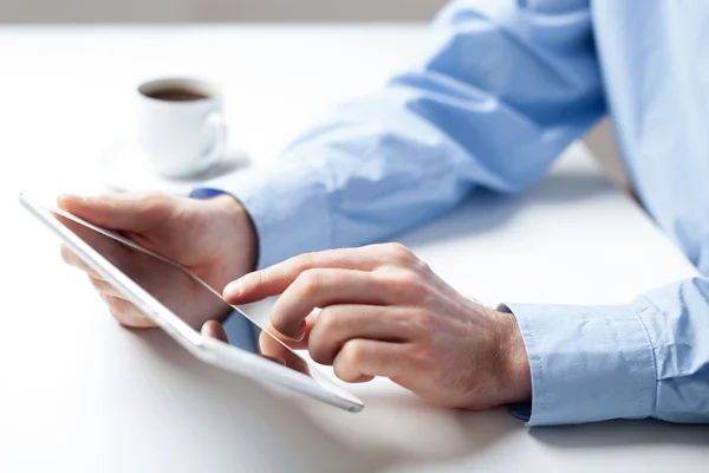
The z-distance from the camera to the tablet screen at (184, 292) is 887 millimetres.
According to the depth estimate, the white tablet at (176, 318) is 744 millimetres from the camera.
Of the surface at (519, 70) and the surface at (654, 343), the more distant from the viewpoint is the surface at (519, 70).
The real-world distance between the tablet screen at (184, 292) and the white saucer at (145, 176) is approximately 257 millimetres.
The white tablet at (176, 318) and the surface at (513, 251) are 371 millimetres apart.
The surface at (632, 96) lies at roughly 1143 millimetres from the camera.
